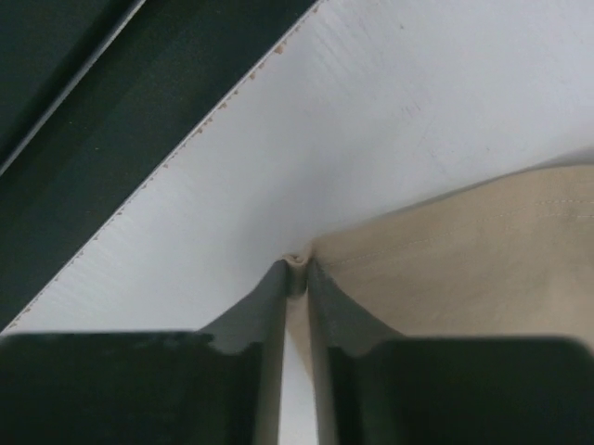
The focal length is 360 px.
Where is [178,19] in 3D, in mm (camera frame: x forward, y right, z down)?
(105, -35, -60)

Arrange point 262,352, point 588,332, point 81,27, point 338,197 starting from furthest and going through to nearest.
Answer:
point 588,332 → point 338,197 → point 81,27 → point 262,352

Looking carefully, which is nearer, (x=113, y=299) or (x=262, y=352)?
(x=262, y=352)

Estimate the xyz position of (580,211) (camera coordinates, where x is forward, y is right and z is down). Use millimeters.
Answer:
(144, 114, -4)

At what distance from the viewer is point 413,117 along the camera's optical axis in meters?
0.13

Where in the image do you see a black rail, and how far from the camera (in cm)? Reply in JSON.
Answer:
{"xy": [83, 83], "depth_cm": 11.0}

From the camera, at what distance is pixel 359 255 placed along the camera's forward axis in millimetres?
147

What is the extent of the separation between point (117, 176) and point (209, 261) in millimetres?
46

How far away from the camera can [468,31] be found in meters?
0.11

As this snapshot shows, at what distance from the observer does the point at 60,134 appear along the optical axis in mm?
117

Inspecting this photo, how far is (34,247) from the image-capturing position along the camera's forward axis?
5.30 inches

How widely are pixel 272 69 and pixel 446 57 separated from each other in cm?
5.8

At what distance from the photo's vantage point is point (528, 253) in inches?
5.90

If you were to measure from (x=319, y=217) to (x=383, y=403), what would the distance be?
10.8cm

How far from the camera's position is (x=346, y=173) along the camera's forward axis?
13.4cm

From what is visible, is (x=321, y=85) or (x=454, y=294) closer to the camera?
(x=321, y=85)

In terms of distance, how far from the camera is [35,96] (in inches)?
4.21

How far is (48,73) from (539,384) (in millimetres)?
133
